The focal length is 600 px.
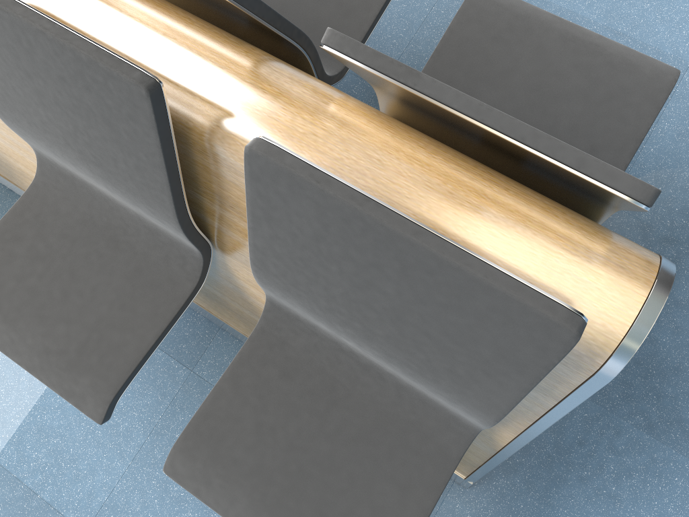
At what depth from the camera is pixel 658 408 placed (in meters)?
1.49

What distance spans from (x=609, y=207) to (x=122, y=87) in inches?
31.5

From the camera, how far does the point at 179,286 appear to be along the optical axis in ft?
4.26

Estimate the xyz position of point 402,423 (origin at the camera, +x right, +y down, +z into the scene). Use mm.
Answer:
(115, 324, 1176)

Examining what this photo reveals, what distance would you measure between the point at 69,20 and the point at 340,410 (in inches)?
34.0

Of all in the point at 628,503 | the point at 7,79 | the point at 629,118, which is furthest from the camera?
the point at 628,503

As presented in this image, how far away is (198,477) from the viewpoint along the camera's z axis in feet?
3.85

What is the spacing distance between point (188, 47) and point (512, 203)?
1.88 feet

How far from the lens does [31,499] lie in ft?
5.25

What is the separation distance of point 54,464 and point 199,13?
1231 mm

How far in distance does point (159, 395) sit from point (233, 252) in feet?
2.02

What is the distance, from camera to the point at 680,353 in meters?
1.51

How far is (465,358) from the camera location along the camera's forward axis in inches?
33.9

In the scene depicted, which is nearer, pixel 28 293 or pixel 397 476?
pixel 397 476

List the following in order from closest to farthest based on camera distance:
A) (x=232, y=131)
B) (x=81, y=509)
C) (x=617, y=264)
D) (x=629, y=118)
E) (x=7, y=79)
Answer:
(x=617, y=264) → (x=232, y=131) → (x=7, y=79) → (x=629, y=118) → (x=81, y=509)

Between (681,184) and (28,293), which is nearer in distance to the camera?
(28,293)

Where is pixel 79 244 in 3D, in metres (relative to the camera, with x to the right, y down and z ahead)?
(-0.60, -0.03, 1.35)

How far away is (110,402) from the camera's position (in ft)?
4.02

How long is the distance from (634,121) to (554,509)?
926 millimetres

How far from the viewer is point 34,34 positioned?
90 centimetres

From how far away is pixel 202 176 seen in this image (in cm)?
107

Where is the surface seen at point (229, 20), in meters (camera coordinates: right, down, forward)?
(-0.24, -0.50, 1.25)
